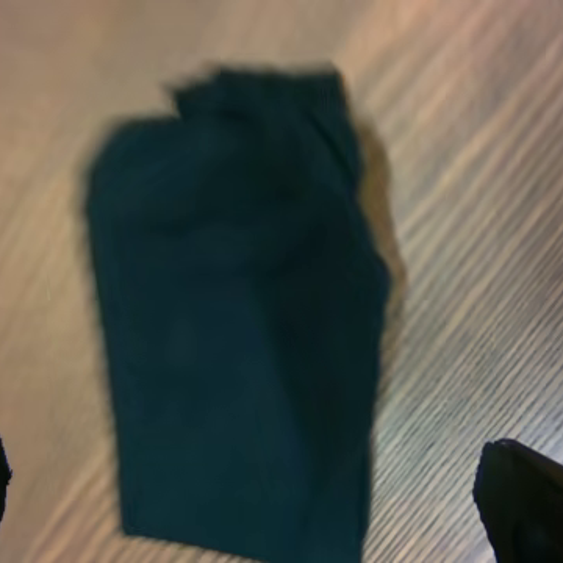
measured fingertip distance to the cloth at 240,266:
149 mm
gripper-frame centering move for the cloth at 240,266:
1 mm left, then 22 mm down
